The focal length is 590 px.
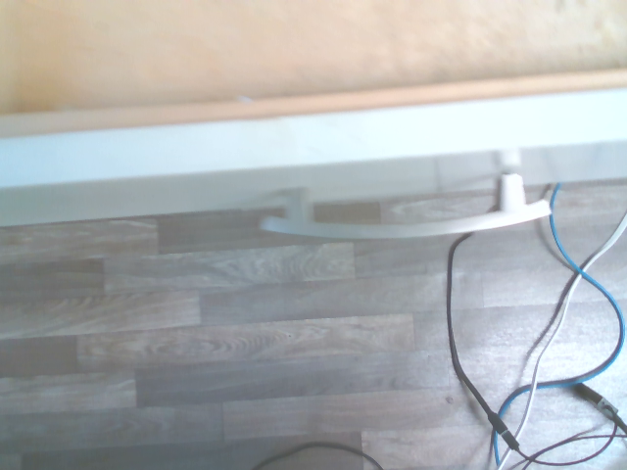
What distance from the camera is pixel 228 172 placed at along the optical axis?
232 millimetres

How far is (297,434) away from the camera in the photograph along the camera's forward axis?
1.020 m

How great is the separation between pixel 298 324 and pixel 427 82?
2.451ft

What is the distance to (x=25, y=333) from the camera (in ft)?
3.428

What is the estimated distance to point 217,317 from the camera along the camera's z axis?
1.033 m

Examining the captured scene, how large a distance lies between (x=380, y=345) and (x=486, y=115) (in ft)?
2.742

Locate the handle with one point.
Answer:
(392, 228)

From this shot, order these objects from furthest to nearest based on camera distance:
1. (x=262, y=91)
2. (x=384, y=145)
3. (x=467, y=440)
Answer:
(x=467, y=440), (x=262, y=91), (x=384, y=145)

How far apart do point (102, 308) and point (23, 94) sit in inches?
30.14

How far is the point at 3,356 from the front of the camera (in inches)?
41.13

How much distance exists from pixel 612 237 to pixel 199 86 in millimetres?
897

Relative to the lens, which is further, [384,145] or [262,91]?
[262,91]

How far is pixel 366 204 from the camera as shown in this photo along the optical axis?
3.400 ft

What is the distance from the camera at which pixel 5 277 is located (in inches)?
41.30

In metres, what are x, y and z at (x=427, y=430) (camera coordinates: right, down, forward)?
(0.191, 0.339, 1.012)

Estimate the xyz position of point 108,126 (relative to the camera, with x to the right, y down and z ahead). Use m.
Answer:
(-0.080, -0.040, 0.232)

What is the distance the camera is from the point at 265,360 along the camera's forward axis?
1028 millimetres

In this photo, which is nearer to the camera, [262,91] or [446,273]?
[262,91]
